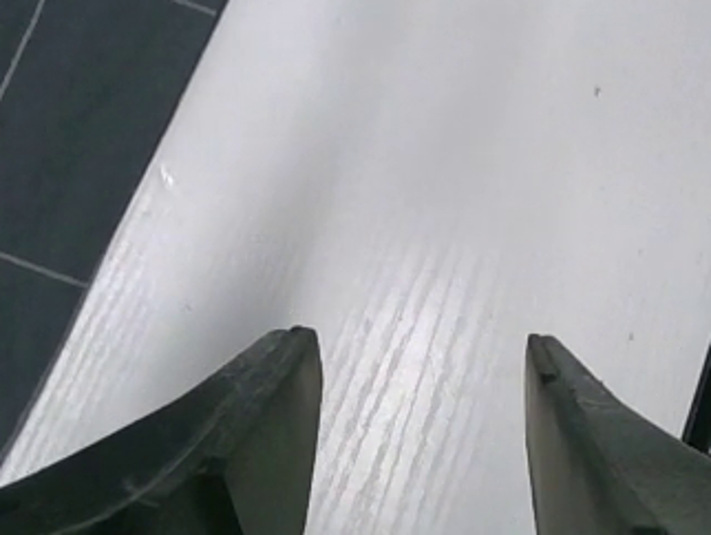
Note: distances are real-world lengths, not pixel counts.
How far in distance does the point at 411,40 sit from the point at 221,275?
9.5 cm

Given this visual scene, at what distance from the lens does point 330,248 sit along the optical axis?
0.872 feet

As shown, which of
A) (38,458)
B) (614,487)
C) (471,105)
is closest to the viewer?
(614,487)

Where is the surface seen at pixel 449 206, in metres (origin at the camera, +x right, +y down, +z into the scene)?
(0.030, -0.019, 0.274)

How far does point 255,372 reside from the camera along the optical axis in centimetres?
11.9

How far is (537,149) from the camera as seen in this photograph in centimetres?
28.2

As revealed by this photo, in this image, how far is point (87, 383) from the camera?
0.249 metres

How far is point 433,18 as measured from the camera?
0.276 metres

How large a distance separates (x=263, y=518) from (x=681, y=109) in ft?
0.788

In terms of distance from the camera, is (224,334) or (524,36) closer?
(224,334)

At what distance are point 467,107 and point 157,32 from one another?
97 mm

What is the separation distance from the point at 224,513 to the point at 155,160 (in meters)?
0.181

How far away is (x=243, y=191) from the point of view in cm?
26.1

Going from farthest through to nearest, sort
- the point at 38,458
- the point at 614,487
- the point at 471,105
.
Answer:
1. the point at 471,105
2. the point at 38,458
3. the point at 614,487

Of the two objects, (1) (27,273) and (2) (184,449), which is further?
(1) (27,273)

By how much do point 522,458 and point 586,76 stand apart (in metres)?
0.129

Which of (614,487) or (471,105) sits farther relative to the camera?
(471,105)

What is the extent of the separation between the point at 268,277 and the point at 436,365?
59 millimetres

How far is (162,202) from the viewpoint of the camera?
256mm

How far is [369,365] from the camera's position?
0.267 meters

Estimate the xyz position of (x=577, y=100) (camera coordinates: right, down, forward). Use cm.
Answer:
(7.5, -5.6, 28.6)

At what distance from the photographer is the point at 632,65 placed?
0.290 meters

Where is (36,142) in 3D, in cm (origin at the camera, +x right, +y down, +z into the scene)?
(-8.8, -3.5, 25.0)
